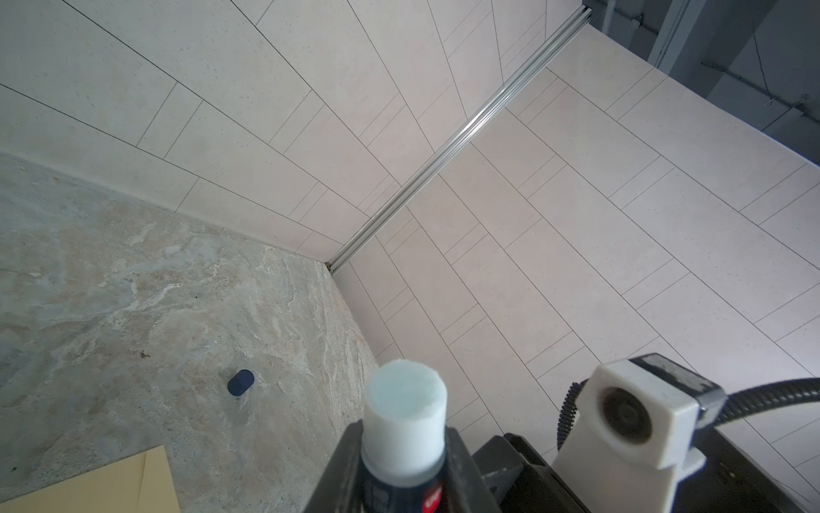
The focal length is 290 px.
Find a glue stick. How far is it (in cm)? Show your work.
Location: (405, 390)
Edge pixels: (362, 435), (443, 438)
Size in pixels = sqrt((443 - 362)**2 + (438 - 435)**2) = 81 px
Real size ~ 2.2 cm
Distance from the camera = focal length * real size / size in pixels = 290 * 2.2 / 81 = 7.9 cm
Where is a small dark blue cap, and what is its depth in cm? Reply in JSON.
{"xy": [240, 381], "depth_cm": 39.6}
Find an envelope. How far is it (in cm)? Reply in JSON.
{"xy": [132, 485], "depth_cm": 26.6}
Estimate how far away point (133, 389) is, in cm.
31.4
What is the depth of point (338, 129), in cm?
62.6
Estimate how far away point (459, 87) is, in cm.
71.8
